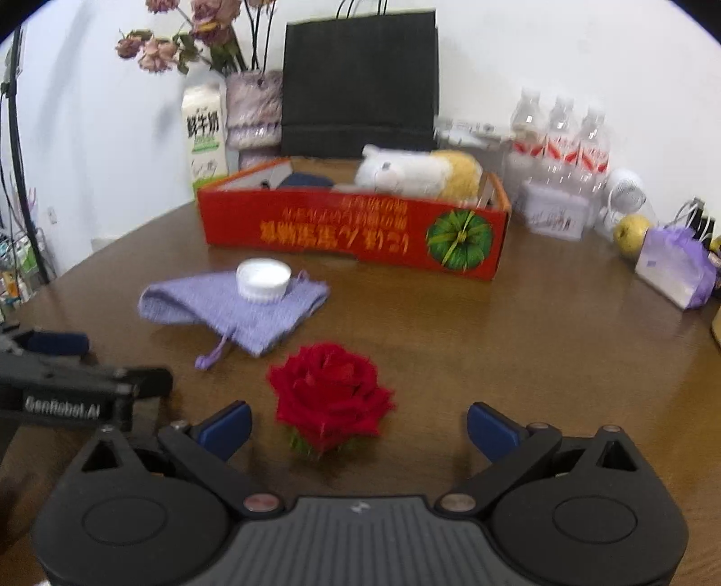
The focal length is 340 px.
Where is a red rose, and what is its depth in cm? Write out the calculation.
Location: (331, 397)
Endpoints: (275, 411), (378, 379)
Apparent size = sqrt((378 - 275)^2 + (411 - 379)^2) = 108 px
Real size ≈ 5.0 cm
Depth = focal length * real size / apparent size = 340 * 5.0 / 108 = 15.7 cm
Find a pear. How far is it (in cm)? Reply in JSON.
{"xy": [631, 232], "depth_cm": 34.6}
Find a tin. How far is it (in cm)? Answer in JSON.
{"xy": [552, 214], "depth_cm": 41.3}
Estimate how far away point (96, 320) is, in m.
0.243
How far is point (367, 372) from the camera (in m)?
0.155
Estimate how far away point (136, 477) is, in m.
0.055
